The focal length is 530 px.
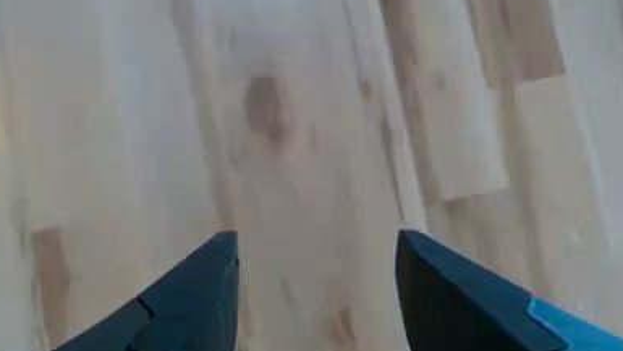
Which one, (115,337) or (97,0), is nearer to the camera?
(115,337)

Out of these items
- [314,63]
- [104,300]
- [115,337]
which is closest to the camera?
[115,337]

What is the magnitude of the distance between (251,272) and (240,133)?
6.3 centimetres

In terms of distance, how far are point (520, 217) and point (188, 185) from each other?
0.158 metres

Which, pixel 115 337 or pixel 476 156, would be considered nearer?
pixel 115 337

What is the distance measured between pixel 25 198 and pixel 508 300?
8.27 inches

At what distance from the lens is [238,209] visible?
0.236m

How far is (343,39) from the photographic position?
0.830 ft

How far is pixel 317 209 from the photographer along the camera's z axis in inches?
9.54

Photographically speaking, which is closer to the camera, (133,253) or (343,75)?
(133,253)

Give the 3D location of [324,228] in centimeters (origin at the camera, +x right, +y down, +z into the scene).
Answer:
(0.5, 2.4, 24.2)

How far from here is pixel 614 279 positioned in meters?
0.265

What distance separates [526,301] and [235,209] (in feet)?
0.563

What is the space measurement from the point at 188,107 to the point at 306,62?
0.060 metres

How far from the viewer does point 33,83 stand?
0.226 meters

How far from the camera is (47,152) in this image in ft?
0.734

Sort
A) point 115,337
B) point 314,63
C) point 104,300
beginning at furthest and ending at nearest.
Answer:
point 314,63
point 104,300
point 115,337

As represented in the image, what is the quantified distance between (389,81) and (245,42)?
2.81 inches

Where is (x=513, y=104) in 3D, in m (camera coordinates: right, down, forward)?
(0.099, -0.035, 0.266)

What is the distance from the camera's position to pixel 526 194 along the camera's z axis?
0.262m

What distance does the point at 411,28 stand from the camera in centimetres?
26.0

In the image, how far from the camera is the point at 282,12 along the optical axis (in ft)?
0.817

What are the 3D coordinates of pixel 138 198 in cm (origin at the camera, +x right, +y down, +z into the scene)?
(-7.7, 1.0, 22.9)
